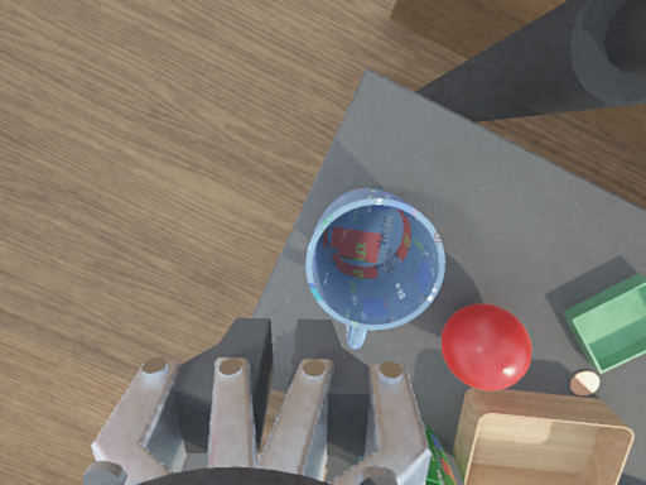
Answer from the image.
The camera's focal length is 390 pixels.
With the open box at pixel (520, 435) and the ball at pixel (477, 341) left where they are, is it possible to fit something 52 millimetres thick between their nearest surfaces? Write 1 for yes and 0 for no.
0
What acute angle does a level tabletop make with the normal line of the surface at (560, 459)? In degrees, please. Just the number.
90
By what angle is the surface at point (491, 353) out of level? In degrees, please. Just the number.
24
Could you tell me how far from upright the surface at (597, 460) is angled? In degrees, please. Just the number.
0
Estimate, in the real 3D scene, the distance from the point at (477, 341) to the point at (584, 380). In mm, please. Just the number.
150
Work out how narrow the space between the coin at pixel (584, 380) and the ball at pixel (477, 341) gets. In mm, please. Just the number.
78
